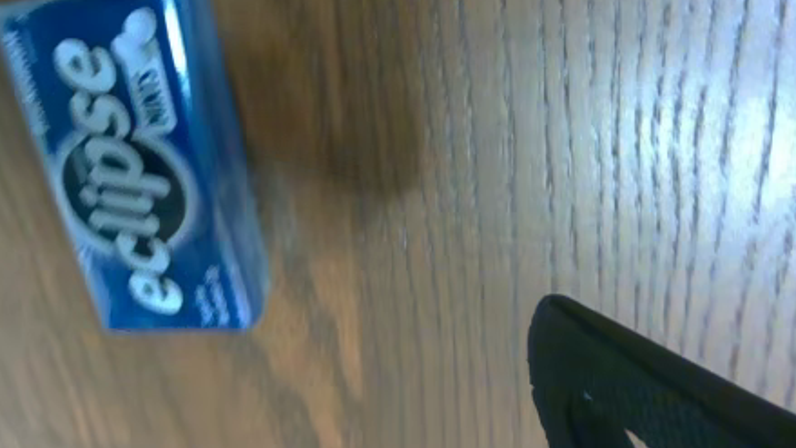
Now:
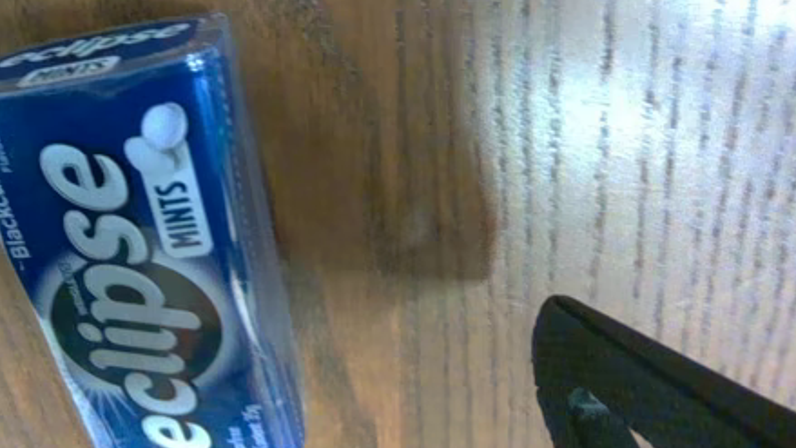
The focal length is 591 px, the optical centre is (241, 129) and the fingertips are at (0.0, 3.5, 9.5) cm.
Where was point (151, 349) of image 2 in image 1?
[134, 211]
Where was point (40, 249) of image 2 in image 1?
[55, 125]
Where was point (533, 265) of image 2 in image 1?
[460, 180]
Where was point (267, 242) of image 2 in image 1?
[233, 145]
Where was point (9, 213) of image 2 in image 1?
[36, 93]
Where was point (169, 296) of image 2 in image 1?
[146, 165]
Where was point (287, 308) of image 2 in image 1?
[254, 210]
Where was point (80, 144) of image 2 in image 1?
[84, 39]
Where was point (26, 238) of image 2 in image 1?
[46, 115]
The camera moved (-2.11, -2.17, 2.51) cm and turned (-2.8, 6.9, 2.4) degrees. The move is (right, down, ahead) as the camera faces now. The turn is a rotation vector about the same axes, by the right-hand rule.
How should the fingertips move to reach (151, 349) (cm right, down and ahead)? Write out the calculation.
Same point in image 1: (134, 211)
Lens distortion: small
With the camera's turn undone = (134, 211) rotated by (2.8, -6.9, -2.4) degrees = (62, 190)
Parallax in y = 190 - 349 = -159 px
Pixels from centre = 190 - 129 = 61 px
Depth = (focal length × move down - pixels from centre × move ahead) / parallax = (591 × (-2.17) - 61 × 2.51) / (-159) = (-1282.47 - 153.11) / (-159) = -1435.58 / (-159) = 9.0 cm
Right of the camera = (x - centre x) × depth / focal length = (151 - 241) × 9.0 / 591 = -1.4 cm
Down from the camera = (y - centre y) × depth / focal length = (349 - 129) × 9.0 / 591 = 3.4 cm
Offset = (right, down, depth) - fingertips = (-1.4, 3.4, 9.0) - (0.0, 3.5, 9.5) = (-1.4, -0.1, -0.5) cm
Between the fingers? yes
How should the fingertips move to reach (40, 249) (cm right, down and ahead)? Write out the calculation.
Same point in image 1: (55, 125)
Lens distortion: small
With the camera's turn undone = (55, 125) rotated by (2.8, -6.9, -2.4) degrees = (-28, 105)
Parallax in y = 105 - 249 = -144 px
Pixels from centre = 105 - 129 = -24 px
Depth = (focal length × move down - pixels from centre × move ahead) / parallax = (591 × (-2.17) - (-24) × 2.51) / (-144) = (-1282.47 - (-60.24)) / (-144) = -1222.23 / (-144) = 8.5 cm
Right of the camera = (x - centre x) × depth / focal length = (40 - 241) × 8.5 / 591 = -2.9 cm
Down from the camera = (y - centre y) × depth / focal length = (249 - 129) × 8.5 / 591 = 1.7 cm
Offset = (right, down, depth) - fingertips = (-2.9, 1.7, 8.5) - (0.0, 3.5, 9.5) = (-2.9, -1.8, -1.0) cm
Between the fingers? no
